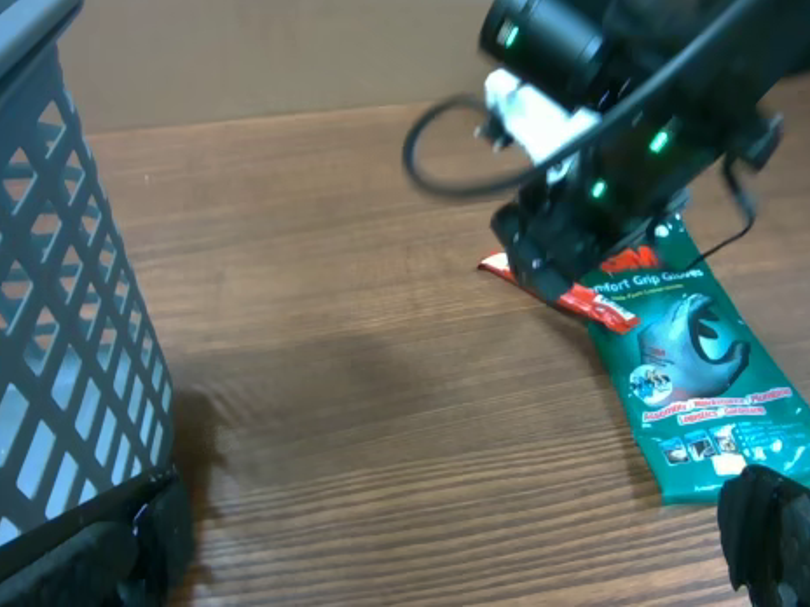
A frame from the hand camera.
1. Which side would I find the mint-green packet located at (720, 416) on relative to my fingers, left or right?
right
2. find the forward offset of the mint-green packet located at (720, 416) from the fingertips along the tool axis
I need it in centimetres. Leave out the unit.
24.1
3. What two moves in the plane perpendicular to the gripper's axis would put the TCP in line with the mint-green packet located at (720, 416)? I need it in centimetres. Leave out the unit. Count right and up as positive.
17.5, -17.3
